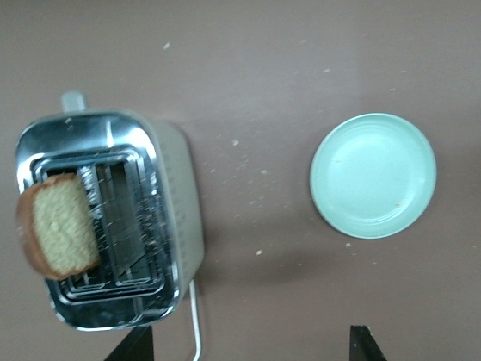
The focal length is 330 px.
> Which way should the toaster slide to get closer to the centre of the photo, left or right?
Right
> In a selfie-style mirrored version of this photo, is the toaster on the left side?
No
